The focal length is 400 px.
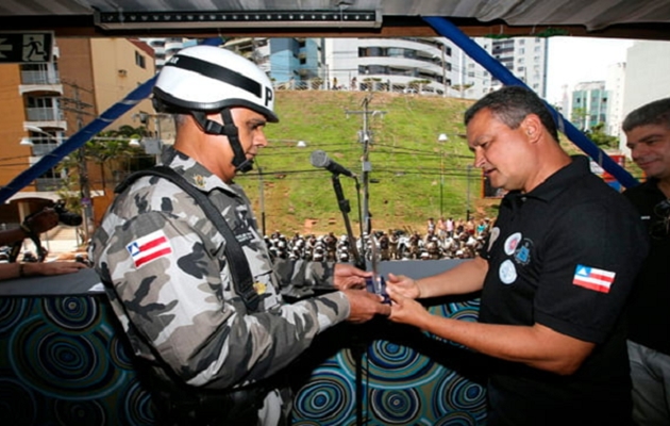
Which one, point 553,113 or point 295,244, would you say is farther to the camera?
point 295,244

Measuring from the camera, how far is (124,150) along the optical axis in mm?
27328

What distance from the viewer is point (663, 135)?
7.32ft

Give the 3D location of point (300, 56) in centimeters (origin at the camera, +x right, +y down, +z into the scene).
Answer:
(-531, -2395, 6225)

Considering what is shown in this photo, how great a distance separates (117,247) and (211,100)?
57 cm

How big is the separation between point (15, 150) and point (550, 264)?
105 feet

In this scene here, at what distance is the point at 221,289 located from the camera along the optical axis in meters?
1.26

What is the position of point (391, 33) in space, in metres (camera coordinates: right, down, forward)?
(0.41, -1.30, 2.94)

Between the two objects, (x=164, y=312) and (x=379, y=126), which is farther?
(x=379, y=126)

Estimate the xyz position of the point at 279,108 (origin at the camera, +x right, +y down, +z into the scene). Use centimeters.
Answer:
(-584, -1096, 4238)

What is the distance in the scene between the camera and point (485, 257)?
1955mm

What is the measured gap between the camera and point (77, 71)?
87.1ft

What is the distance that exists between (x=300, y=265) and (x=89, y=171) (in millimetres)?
31277

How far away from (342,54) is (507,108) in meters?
61.9

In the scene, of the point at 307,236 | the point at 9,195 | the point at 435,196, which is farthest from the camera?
the point at 435,196

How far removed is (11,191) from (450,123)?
4298 centimetres

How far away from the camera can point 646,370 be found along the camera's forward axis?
2.18 metres

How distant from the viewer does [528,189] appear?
1600 mm

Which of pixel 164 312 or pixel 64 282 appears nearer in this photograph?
pixel 164 312

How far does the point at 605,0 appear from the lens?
7.97ft

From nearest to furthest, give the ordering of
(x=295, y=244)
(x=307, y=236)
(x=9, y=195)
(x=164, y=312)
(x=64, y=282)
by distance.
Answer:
(x=164, y=312), (x=64, y=282), (x=9, y=195), (x=295, y=244), (x=307, y=236)

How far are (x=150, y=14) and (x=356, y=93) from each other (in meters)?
48.9

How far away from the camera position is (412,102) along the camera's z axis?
4569 cm
